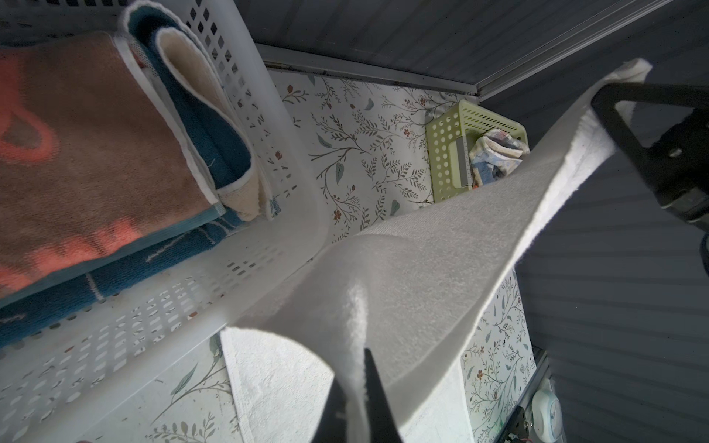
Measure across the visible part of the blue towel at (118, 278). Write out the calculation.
Actual size ~ 2.2 cm
Edges: (111, 262), (123, 289)
Size in pixels = sqrt((123 - 111)**2 + (289 - 262)**2) = 30 px
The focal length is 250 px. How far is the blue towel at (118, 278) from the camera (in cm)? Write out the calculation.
Distance from the camera = focal length * actual size / size in pixels = 250 * 2.2 / 30 = 18.3 cm
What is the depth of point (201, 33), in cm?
20.6
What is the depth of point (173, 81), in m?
0.194
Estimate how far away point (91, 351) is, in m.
0.171
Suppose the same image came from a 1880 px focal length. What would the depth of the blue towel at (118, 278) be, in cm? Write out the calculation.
Distance from the camera = focal length * actual size / size in pixels = 1880 * 2.2 / 30 = 137.9 cm
